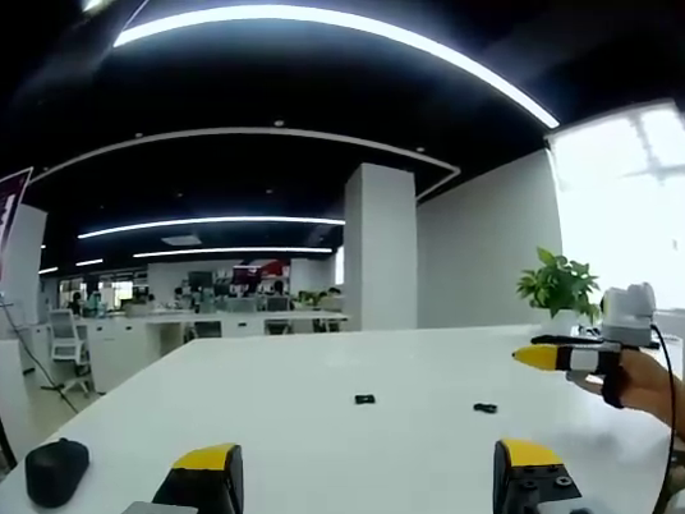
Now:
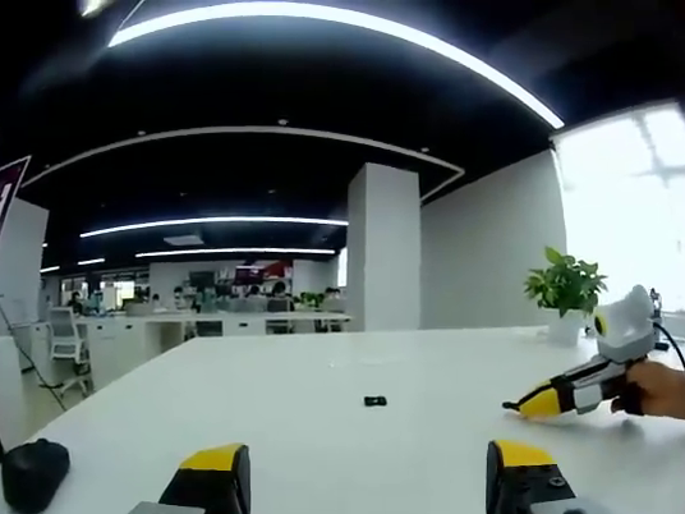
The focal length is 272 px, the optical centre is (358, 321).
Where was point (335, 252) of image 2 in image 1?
[332, 251]
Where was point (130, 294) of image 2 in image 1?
[129, 295]
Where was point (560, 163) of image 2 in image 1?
[555, 162]
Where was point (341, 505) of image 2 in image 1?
[334, 489]
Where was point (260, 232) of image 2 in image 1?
[257, 231]
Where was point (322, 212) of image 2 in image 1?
[319, 212]
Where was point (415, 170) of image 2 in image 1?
[411, 170]
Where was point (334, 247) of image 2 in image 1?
[331, 246]
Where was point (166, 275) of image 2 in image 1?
[165, 275]
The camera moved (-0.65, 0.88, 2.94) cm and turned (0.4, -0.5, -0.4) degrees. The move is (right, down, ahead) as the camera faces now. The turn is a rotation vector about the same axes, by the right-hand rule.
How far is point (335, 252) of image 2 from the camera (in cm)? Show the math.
In image 1: (332, 251)
Lens distortion: small
Without the rotation = (332, 251) rotated by (-0.4, 0.5, 0.4) degrees = (335, 253)
Disparity in y = 253 - 252 = 1 px, too small to triangulate
Depth by eye: about 529.2 cm
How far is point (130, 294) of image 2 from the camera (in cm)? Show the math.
In image 1: (129, 295)
Lens distortion: too large to triangulate
Depth by eye: about 440.1 cm
